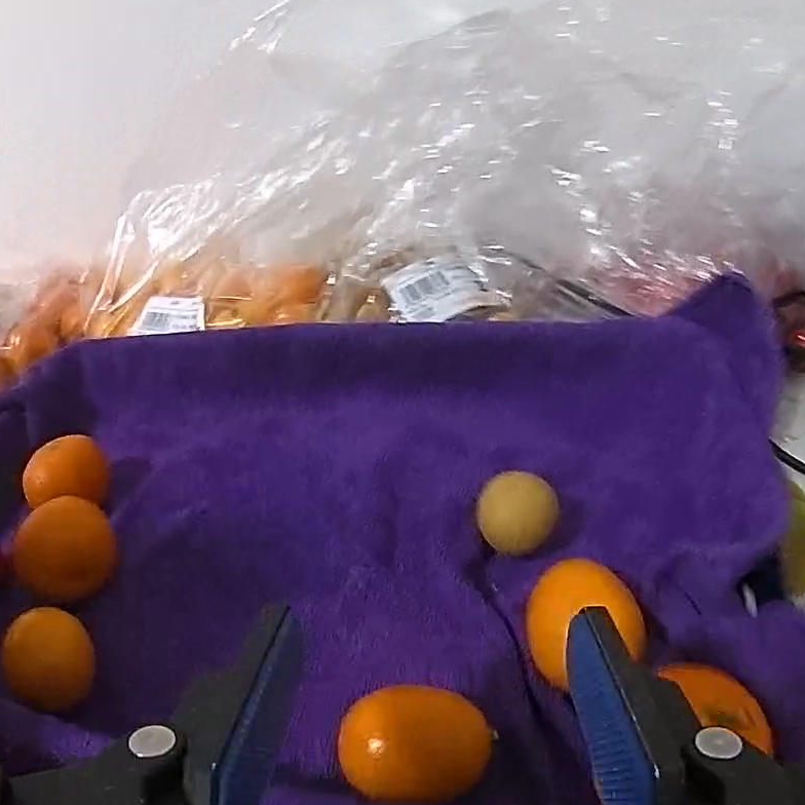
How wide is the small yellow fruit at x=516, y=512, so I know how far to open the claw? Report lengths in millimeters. Approximately 27 millimeters
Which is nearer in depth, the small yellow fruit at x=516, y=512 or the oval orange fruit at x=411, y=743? The oval orange fruit
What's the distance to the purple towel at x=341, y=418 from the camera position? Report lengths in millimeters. Approximately 277 millimeters
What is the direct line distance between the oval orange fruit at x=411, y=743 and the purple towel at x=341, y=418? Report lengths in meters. Approximately 0.169 meters
